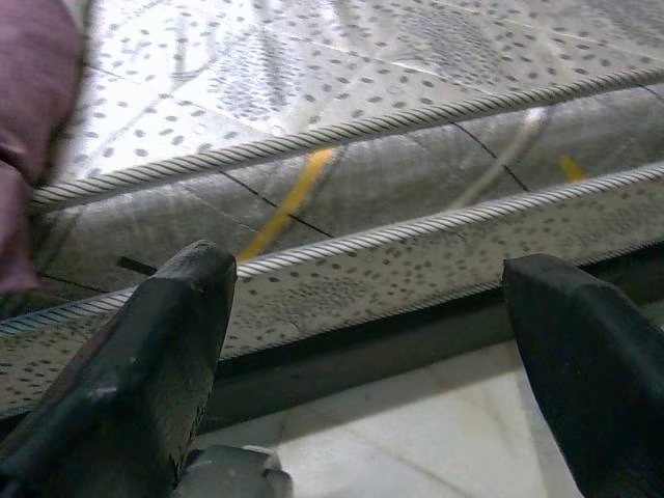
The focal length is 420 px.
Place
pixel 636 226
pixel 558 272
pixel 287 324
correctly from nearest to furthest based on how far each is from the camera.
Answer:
pixel 558 272 < pixel 287 324 < pixel 636 226

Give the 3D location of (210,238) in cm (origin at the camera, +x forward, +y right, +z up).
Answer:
(26.2, -7.5, 0.5)

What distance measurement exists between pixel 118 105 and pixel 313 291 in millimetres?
186

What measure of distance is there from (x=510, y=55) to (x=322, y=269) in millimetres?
214

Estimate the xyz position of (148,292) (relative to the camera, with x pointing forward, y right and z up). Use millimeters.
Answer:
(69, -30, -7)

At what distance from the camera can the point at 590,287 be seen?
0.07m

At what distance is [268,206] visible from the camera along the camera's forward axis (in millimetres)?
260

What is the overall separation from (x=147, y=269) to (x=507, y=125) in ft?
0.83

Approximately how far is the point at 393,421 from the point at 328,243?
384 millimetres

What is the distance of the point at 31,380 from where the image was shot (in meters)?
0.32

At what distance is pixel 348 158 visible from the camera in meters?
0.26

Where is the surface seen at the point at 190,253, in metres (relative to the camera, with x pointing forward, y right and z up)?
(0.086, -0.029, -0.002)

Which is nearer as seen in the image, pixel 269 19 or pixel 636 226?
pixel 269 19

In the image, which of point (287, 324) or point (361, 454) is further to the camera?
point (361, 454)

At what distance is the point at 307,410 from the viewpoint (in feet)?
1.91

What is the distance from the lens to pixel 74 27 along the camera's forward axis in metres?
0.29

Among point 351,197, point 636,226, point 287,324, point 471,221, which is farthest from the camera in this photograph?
point 636,226

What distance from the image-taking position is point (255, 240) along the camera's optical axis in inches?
10.65

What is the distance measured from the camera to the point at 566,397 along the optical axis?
0.07 m

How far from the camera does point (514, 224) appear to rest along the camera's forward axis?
337mm

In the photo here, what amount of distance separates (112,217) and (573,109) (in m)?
0.31

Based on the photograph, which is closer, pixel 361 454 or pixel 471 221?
pixel 471 221

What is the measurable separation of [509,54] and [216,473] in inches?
13.96
